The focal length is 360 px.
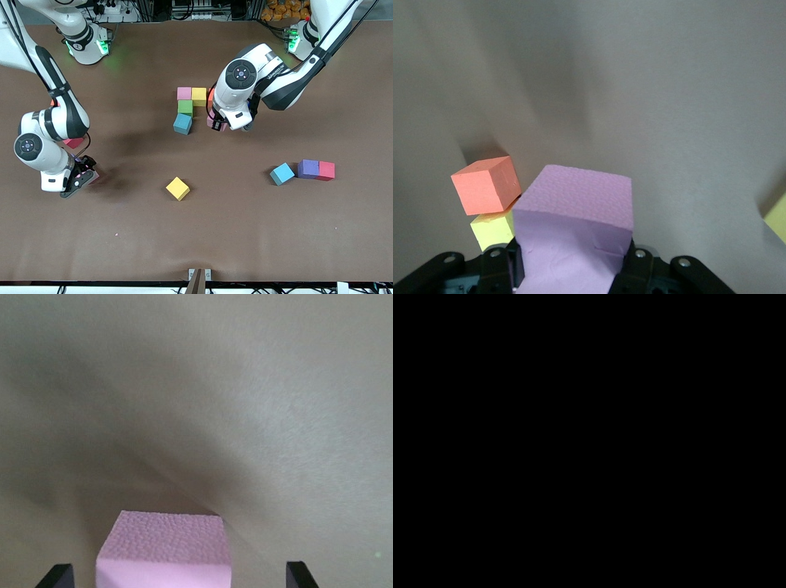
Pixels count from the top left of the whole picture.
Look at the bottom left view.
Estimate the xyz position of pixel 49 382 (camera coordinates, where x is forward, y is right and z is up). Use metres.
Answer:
(0.204, -0.083, 0.033)

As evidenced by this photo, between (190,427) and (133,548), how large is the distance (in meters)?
0.074

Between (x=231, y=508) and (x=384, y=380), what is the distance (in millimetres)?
116

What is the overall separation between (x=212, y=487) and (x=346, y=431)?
0.085 m

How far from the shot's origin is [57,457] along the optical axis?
0.210 m

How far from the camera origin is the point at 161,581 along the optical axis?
16.2 centimetres

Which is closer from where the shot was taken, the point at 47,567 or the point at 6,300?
the point at 6,300

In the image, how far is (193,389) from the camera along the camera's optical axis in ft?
0.670

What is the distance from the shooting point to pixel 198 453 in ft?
0.689

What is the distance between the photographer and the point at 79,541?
21.9 centimetres

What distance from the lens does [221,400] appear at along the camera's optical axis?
0.205 metres

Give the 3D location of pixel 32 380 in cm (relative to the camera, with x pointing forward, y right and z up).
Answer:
(20.4, -9.3, 3.4)

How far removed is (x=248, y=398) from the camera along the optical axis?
8.07 inches

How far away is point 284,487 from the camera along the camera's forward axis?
8.40 inches

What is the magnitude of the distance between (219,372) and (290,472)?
0.072 metres
